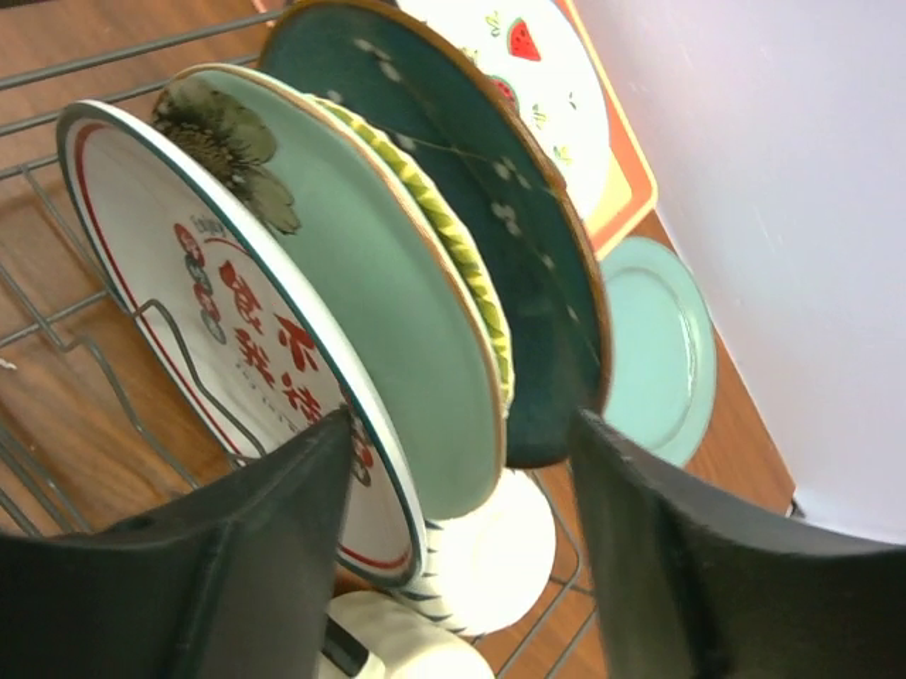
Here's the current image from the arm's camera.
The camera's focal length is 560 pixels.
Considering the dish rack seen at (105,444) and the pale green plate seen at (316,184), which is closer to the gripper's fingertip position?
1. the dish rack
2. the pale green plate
2. the pale green plate
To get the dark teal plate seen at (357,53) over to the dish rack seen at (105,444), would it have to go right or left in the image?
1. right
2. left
2. left
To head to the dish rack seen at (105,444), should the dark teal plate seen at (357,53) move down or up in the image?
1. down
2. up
1. down
